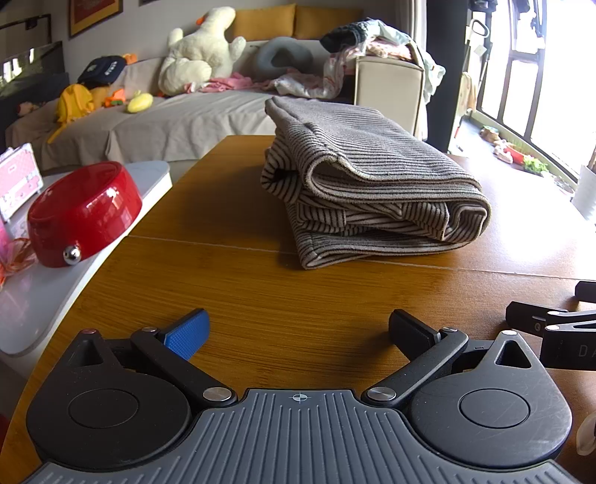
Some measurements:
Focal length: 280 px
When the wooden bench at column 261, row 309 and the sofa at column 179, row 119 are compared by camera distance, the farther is the sofa.
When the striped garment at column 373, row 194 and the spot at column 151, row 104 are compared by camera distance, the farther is the spot at column 151, row 104.
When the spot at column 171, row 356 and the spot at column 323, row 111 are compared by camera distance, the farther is the spot at column 323, row 111.
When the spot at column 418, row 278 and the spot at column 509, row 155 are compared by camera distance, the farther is the spot at column 509, row 155.
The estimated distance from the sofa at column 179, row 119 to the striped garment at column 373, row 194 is 1.080 m.
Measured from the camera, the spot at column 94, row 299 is 0.158 m away.
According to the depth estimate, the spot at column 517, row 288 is 0.167 m from the camera.
